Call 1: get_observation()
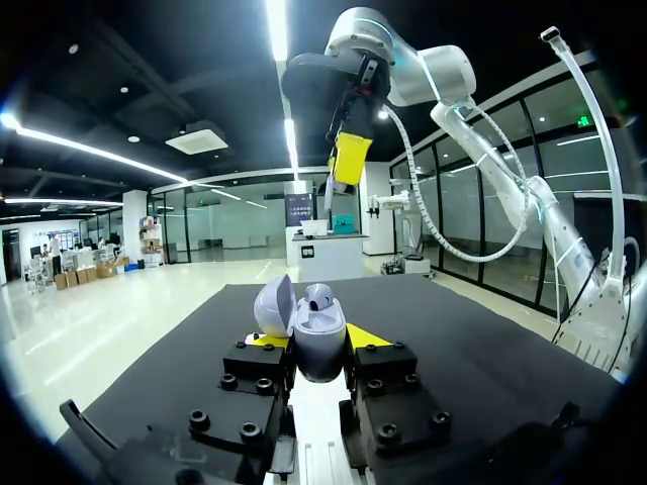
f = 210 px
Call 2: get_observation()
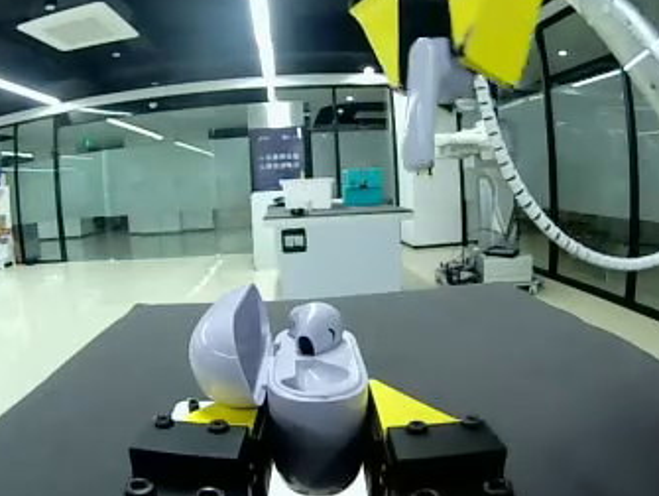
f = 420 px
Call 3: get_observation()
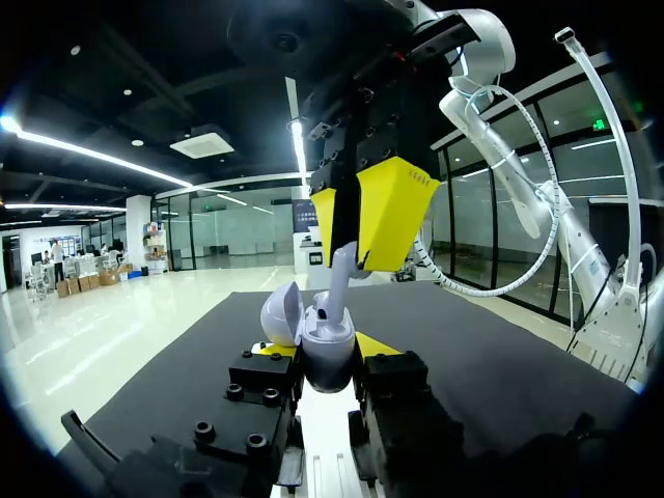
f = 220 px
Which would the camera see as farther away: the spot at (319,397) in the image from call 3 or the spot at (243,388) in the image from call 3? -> the spot at (319,397) in the image from call 3
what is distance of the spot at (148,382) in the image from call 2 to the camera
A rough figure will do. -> about 0.4 meters
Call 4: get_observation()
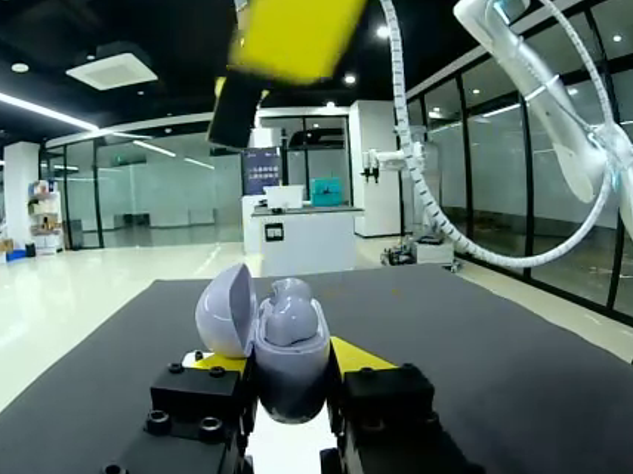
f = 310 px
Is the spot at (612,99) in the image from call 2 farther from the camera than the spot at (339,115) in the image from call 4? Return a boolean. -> false
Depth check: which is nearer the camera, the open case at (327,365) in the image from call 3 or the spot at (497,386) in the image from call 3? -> the open case at (327,365) in the image from call 3
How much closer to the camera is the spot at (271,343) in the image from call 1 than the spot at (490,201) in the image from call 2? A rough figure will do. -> 3.2 meters
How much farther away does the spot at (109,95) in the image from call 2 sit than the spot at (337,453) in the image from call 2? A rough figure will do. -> about 4.3 meters
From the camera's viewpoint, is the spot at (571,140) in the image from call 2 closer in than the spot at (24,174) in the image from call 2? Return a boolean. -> true
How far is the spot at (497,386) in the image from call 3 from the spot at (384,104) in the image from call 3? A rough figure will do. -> about 0.3 meters
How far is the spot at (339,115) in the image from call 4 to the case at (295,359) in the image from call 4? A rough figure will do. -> about 5.0 meters
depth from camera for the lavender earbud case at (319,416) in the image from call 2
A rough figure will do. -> about 0.1 meters
